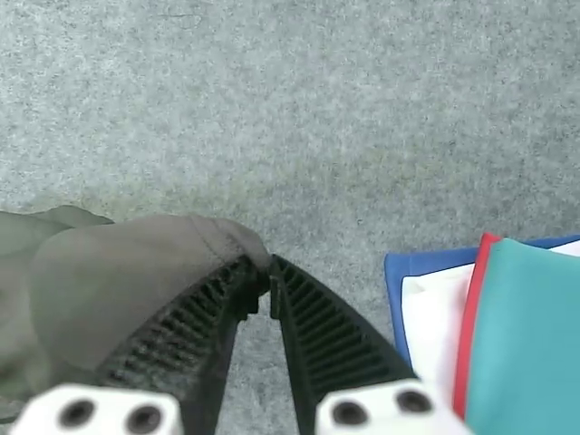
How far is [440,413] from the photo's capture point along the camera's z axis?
0.244ft

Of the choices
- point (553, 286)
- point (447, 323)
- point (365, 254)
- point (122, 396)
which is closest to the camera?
point (122, 396)

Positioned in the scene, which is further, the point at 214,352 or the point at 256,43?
the point at 256,43

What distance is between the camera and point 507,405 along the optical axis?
186 millimetres

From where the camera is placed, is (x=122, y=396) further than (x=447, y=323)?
No

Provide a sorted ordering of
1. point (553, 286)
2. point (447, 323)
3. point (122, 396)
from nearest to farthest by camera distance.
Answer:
point (122, 396)
point (553, 286)
point (447, 323)

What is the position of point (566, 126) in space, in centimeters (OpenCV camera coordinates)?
(17.6, -5.4, 25.7)

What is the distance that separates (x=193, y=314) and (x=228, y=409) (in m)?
0.171

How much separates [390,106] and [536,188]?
10.2cm

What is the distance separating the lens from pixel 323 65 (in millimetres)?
274

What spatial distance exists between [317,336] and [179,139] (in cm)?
20.6

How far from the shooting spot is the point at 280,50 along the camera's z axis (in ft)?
0.910

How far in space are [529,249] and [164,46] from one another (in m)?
0.253

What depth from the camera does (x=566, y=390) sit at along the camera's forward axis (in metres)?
0.183

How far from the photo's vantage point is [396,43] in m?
0.273

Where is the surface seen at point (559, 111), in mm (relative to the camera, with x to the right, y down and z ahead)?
(173, -64, 259)

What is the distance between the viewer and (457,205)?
255 mm

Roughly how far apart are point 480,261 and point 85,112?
0.263 metres

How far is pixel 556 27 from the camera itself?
0.267 m

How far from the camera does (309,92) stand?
0.892ft

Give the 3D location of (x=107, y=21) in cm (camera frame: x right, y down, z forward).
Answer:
(-12.4, -13.4, 28.9)

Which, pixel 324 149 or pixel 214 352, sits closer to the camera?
pixel 214 352

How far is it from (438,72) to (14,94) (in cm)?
28.8
